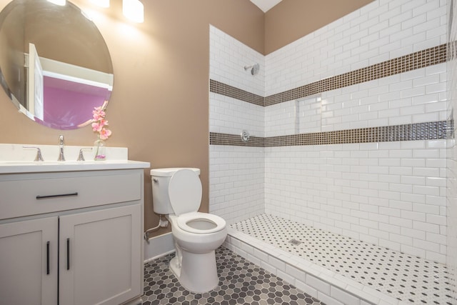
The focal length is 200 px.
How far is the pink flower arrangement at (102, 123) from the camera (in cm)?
151.8
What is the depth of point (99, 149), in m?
1.519
